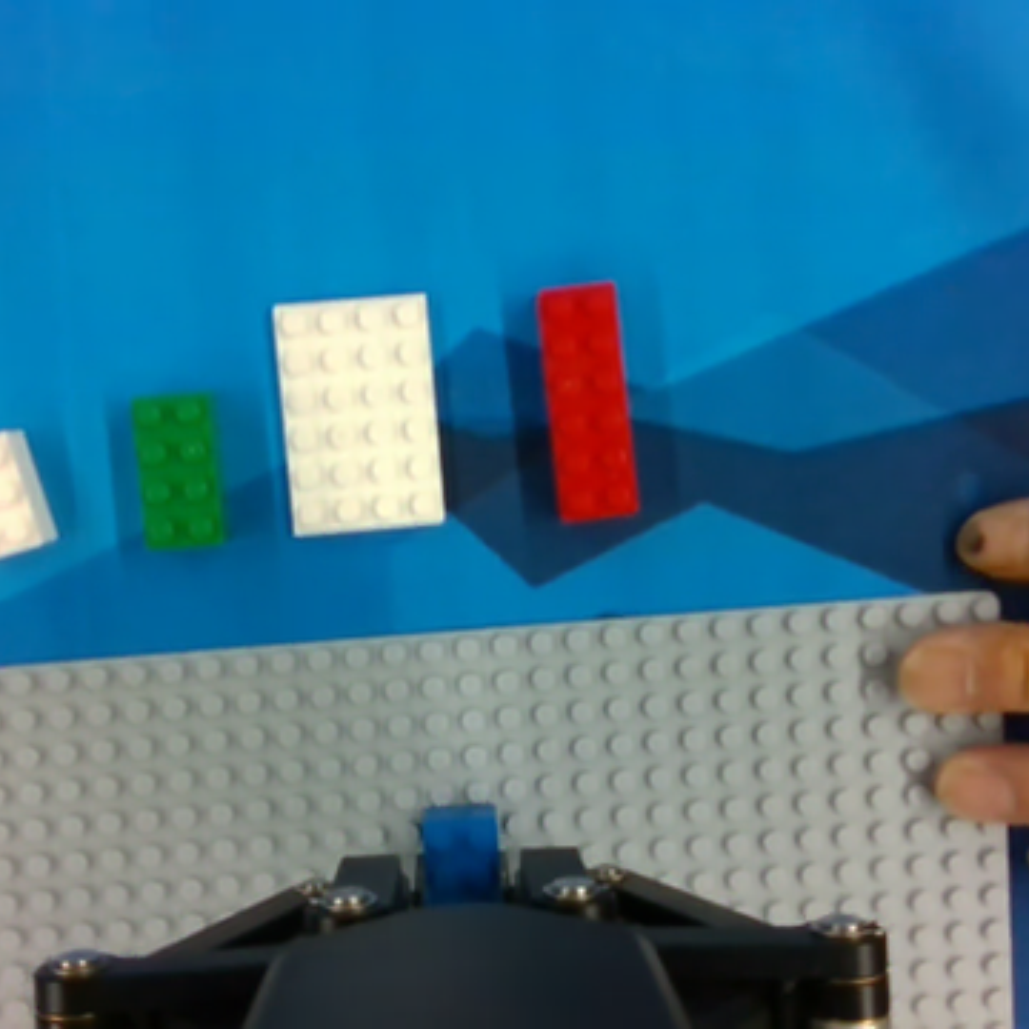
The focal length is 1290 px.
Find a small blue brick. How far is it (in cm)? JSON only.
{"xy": [461, 841], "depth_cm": 27.2}
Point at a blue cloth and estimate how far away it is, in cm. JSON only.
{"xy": [121, 172], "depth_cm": 27.0}
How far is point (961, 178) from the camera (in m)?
0.273
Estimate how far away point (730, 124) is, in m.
0.271
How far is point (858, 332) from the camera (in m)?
0.276
